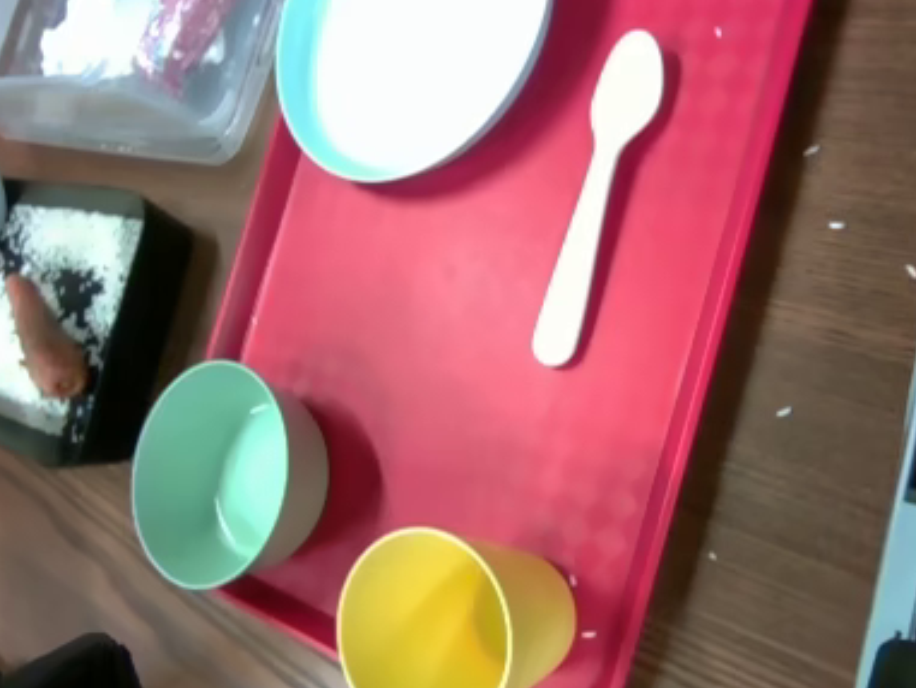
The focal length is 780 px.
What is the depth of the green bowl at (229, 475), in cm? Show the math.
Physical size ≈ 12.1 cm
Edge pixels: (229, 362), (229, 580)
Size in the image = 580 - 362 = 218 px
Depth = focal length · physical size / size in the image = 780 · 12.1 / 218 = 43.3 cm
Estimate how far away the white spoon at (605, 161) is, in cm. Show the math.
Physical size ≈ 15.8 cm
Edge pixels: (539, 357), (649, 34)
Size in the image = √((649 - 539)² + (357 - 34)²) = 341 px
Depth = focal length · physical size / size in the image = 780 · 15.8 / 341 = 36.1 cm
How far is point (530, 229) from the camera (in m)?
0.388
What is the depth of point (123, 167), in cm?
57.6
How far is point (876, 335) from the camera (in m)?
0.303
